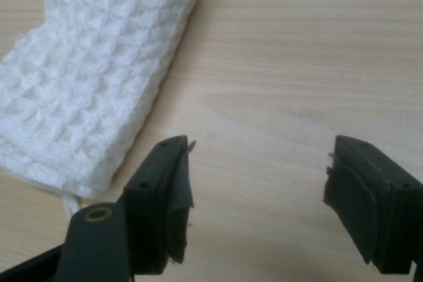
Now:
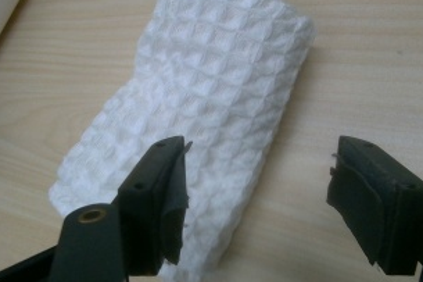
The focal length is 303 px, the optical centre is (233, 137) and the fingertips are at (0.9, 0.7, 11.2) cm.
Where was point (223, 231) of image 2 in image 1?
[111, 147]
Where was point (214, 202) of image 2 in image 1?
[104, 121]
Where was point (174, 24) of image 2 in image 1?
out of view
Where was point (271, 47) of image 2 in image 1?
out of view
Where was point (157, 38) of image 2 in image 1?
out of view
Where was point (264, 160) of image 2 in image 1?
[155, 88]
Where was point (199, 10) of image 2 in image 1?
out of view
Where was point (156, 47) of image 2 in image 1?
out of view
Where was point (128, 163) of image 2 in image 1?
[31, 91]
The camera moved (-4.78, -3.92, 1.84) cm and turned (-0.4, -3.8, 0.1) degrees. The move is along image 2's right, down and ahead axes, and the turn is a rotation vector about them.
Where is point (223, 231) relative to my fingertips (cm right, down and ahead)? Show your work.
Same point in image 1: (111, 147)
Lens distortion: small
Corrected for the turn = (111, 147) rotated by (0.4, 3.8, -0.1) degrees = (134, 145)
Parallax in x = 134 − 223 = -89 px
Pixels from centre = 134 − 233 = -99 px
Depth = (focal length × move right − pixels from centre × move ahead) ÷ parallax = (303 × (-4.78) − (-99) × 1.84) ÷ (-89) = (-1448.34 − (-182.16)) ÷ (-89) = -1266.18 ÷ (-89) = 14.2 cm
Right of the camera = (x − centre x) × depth ÷ focal length = (223 − 233) × 14.2 ÷ 303 = -0.5 cm
Down from the camera = (y − centre y) × depth ÷ focal length = (231 − 137) × 14.2 ÷ 303 = 4.4 cm
Offset = (right, down, depth) − fingertips = (-0.5, 4.4, 14.2) − (0.9, 0.7, 11.2) = (-1.4, 3.7, 3.0) cm
Between the fingers? no
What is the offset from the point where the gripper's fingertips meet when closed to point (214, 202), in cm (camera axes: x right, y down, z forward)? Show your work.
Same point in image 1: (104, 121)
Lens distortion: small
Corrected for the turn = (104, 121) rotated by (0.4, 3.8, -0.1) degrees = (127, 120)
Parallax in x = 127 − 214 = -87 px
Pixels from centre = 127 − 233 = -106 px
Depth = (focal length × move right − pixels from centre × move ahead) ÷ parallax = (303 × (-4.78) − (-106) × 1.84) ÷ (-87) = (-1448.34 − (-195.04)) ÷ (-87) = -1253.3 ÷ (-87) = 14.4 cm
Right of the camera = (x − centre x) × depth ÷ focal length = (214 − 233) × 14.4 ÷ 303 = -0.9 cm
Down from the camera = (y − centre y) × depth ÷ focal length = (202 − 137) × 14.4 ÷ 303 = 3.1 cm
Offset = (right, down, depth) − fingertips = (-0.9, 3.1, 14.4) − (0.9, 0.7, 11.2) = (-1.8, 2.4, 3.2) cm
Between the fingers? no
